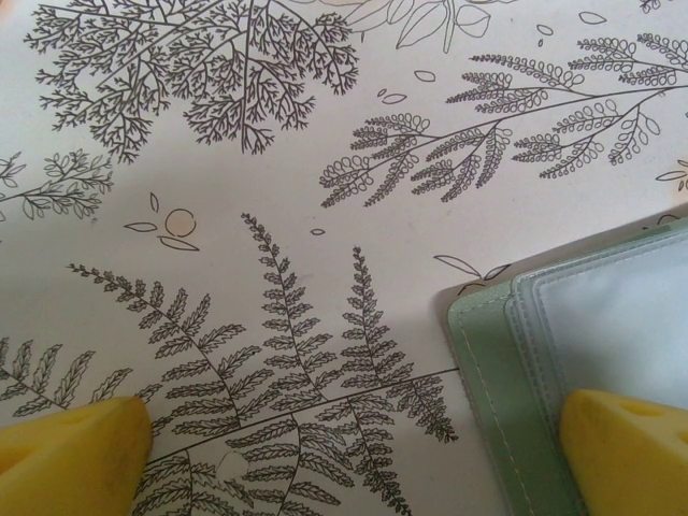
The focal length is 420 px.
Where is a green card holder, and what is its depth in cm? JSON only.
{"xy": [498, 364], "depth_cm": 9.6}
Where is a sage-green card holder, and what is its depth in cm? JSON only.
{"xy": [596, 319], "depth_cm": 9.8}
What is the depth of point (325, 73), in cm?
10.8
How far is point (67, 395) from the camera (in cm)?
9.6
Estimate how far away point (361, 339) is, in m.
0.098
